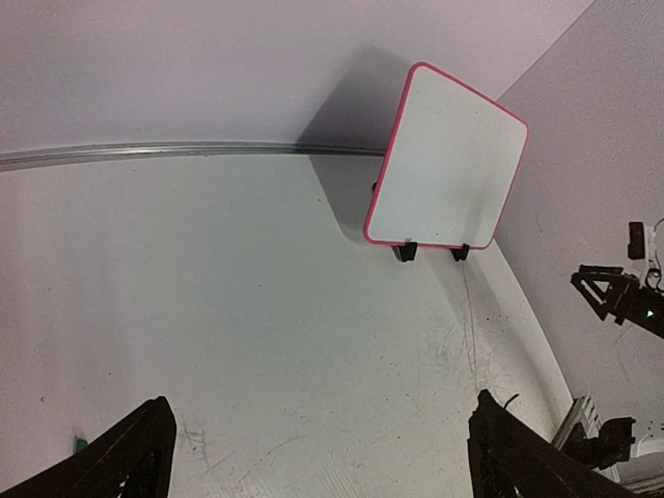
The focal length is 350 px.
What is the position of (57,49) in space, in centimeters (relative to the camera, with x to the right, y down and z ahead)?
(-30.4, -22.1, 28.2)

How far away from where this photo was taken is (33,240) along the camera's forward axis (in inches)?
12.11

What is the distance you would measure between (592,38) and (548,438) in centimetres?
85.8

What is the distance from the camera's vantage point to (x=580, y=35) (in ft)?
1.814

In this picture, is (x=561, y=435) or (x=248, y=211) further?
(x=561, y=435)

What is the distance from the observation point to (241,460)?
0.307 metres

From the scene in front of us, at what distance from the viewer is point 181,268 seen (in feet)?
1.275

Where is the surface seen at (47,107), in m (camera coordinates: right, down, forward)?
(-0.354, -0.174, 0.334)

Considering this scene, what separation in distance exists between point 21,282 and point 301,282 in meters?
0.345

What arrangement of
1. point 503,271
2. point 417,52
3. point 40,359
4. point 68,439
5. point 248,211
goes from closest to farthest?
point 68,439 < point 40,359 < point 248,211 < point 417,52 < point 503,271

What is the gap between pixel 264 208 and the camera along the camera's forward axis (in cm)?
49.8

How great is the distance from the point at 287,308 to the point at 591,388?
2.541 feet

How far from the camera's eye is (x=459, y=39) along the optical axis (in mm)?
530

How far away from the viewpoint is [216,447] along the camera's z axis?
303mm

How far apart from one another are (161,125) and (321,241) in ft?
0.966

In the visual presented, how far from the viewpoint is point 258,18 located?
377 mm

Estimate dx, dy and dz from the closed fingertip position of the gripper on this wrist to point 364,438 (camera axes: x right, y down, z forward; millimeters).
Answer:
(50, 185, 289)

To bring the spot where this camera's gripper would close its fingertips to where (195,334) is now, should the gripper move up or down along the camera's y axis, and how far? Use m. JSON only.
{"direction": "down", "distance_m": 0.047}

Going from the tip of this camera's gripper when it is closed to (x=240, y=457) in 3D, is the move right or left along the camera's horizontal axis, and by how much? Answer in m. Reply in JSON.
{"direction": "left", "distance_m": 0.085}

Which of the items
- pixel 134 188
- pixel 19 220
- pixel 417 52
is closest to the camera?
pixel 19 220

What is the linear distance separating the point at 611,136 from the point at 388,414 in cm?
71.1

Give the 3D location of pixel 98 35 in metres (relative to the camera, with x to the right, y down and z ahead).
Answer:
(-0.257, -0.236, 0.299)

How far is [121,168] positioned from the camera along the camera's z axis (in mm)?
413

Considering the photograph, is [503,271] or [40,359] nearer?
[40,359]

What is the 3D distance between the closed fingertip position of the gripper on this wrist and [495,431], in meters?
0.049

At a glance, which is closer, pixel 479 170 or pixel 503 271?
pixel 479 170

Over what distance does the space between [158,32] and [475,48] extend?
21.72 inches
